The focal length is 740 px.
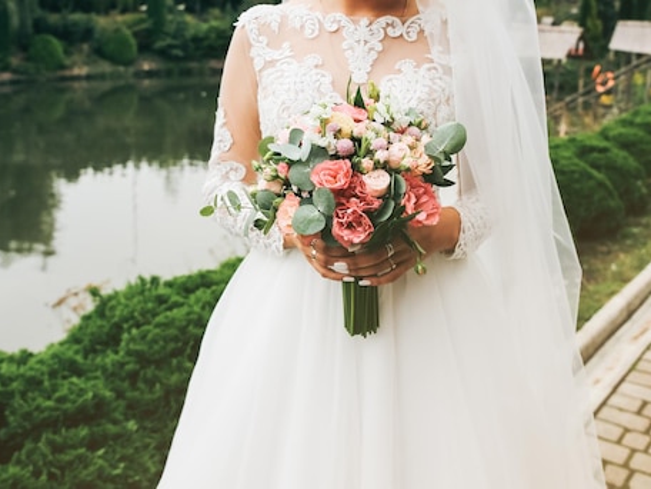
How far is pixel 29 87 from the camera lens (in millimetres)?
29527

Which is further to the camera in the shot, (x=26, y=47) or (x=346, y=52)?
(x=26, y=47)

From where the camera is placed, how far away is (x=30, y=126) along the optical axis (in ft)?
71.3

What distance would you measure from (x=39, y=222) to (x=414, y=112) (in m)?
11.5

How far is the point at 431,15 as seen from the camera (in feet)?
6.23

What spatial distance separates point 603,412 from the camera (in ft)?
12.1

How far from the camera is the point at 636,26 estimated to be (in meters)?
19.7

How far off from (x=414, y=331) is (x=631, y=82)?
16288 millimetres

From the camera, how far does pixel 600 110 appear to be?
15.5 m

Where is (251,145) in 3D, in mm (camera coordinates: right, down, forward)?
(-198, -268, 2006)

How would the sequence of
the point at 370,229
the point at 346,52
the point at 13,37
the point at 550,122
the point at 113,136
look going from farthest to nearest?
1. the point at 13,37
2. the point at 113,136
3. the point at 550,122
4. the point at 346,52
5. the point at 370,229

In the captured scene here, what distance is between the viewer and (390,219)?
1455 millimetres

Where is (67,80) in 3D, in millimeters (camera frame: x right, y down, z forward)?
(-11043, -7023, 32346)

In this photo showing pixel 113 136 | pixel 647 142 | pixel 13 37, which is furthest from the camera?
pixel 13 37

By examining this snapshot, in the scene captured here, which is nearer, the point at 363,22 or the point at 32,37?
the point at 363,22

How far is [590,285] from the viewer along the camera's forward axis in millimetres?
5547

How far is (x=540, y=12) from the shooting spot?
1280 inches

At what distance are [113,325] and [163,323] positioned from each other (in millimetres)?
306

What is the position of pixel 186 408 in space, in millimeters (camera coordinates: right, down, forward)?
(-376, 443, 2024)

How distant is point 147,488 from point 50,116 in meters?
22.7

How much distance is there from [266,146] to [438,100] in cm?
49

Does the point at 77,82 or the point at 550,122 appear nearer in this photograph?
the point at 550,122

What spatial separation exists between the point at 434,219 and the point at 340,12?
29.0 inches
